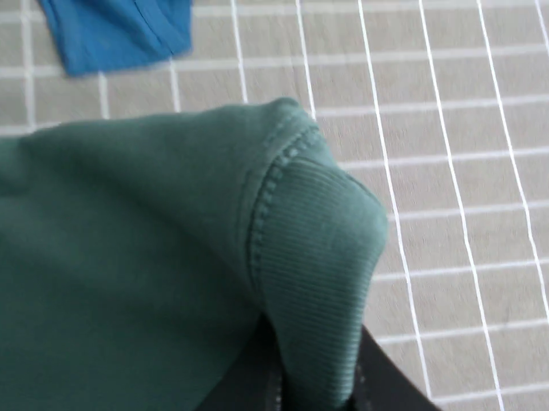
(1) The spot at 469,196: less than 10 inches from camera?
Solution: no
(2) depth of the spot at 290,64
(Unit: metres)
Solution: That's 0.366 metres.
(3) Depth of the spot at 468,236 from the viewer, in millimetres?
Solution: The depth is 354 millimetres.
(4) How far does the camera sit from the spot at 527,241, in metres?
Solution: I'd say 0.357 metres.
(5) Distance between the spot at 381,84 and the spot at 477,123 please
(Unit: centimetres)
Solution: Best guess: 7.5 centimetres.
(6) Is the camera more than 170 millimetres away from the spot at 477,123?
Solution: yes
